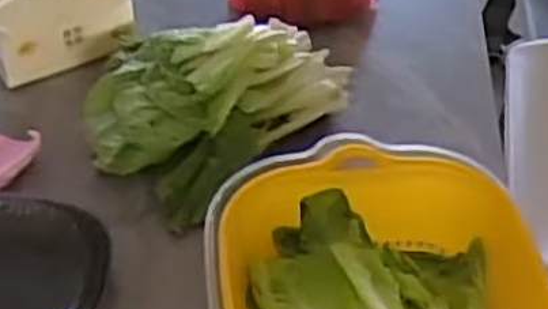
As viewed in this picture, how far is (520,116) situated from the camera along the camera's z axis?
1.473 meters

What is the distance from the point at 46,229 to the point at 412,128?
1.196ft

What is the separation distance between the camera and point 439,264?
0.741 m

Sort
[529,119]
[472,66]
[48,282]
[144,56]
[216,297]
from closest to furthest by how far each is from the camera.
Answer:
1. [216,297]
2. [48,282]
3. [144,56]
4. [472,66]
5. [529,119]

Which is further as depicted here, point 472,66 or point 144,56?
point 472,66

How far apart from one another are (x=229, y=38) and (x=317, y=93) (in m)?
0.098

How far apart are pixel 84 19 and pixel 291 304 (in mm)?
373

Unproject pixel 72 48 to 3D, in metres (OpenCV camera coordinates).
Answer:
(-0.188, -0.100, 0.881)

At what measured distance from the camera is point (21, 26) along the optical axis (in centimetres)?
85.2

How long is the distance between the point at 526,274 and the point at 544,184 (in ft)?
2.929

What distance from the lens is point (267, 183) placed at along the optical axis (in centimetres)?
70.1

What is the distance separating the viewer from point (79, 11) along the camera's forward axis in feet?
2.894

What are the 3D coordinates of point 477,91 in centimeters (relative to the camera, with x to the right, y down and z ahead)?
(21.8, -6.7, 97.4)

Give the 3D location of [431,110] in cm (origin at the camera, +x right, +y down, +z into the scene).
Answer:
(15.4, -4.2, 89.3)

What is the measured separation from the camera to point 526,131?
1.486 m

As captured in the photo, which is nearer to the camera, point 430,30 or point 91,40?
point 91,40

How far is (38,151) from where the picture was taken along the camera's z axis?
31.84 inches

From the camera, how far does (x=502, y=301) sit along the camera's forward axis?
66.6 cm

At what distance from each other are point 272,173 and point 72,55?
283 mm

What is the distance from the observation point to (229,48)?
2.616ft

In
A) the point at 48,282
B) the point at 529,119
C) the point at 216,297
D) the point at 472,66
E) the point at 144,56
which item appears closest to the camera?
the point at 216,297

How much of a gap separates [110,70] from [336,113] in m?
0.206

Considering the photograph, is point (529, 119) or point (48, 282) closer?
point (48, 282)
